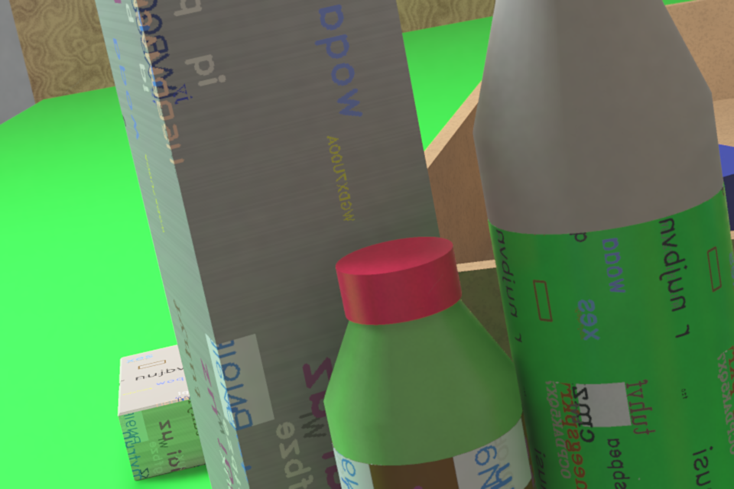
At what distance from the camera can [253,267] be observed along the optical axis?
37.5cm

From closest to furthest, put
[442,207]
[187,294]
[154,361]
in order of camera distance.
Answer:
[187,294] → [154,361] → [442,207]

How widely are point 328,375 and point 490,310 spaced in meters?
0.098

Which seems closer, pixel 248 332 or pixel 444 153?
pixel 248 332

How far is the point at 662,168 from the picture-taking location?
0.334 m

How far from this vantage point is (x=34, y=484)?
1.851 ft

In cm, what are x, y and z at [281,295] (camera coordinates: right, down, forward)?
(-2.3, 1.4, 37.9)

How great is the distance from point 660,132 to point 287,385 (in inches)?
4.83

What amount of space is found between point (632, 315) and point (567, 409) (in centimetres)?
3.1

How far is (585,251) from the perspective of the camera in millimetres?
338

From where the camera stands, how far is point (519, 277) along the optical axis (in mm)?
353

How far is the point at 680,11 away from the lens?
3.293 ft

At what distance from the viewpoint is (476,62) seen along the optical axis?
1.448 meters

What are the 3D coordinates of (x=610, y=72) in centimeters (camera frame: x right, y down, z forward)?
(5.7, -4.0, 33.1)

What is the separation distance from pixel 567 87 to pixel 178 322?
15.6 centimetres

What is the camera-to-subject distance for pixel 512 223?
0.349 meters

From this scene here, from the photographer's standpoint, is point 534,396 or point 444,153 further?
point 444,153
